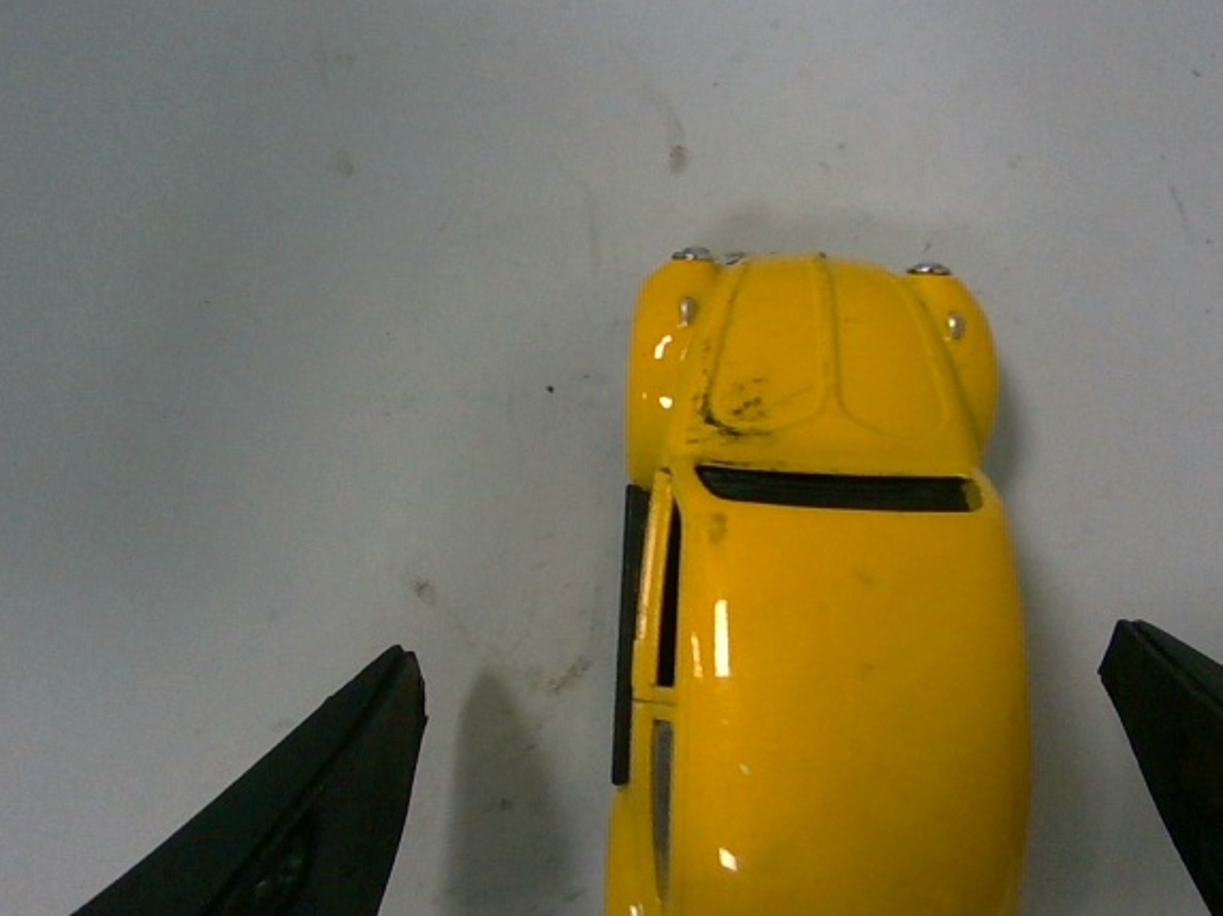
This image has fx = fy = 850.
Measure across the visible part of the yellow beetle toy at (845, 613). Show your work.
Actual size ≈ 4.8 cm
Edge pixels: (621, 606), (1022, 619)
Apparent size = √((1022 − 621)² + (619 − 606)²) = 401 px
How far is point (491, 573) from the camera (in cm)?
12.1
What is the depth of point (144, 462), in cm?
12.3
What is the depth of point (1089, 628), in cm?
12.5
